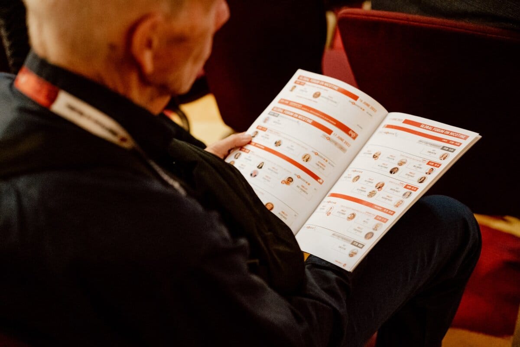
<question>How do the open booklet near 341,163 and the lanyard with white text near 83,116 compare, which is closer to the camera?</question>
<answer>the lanyard with white text</answer>
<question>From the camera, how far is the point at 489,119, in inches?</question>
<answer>44.9in</answer>
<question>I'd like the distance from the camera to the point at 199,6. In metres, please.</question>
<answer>0.719m</answer>
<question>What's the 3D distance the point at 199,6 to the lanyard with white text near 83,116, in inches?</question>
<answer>6.3in</answer>
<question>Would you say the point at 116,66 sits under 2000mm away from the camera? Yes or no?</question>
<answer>yes</answer>
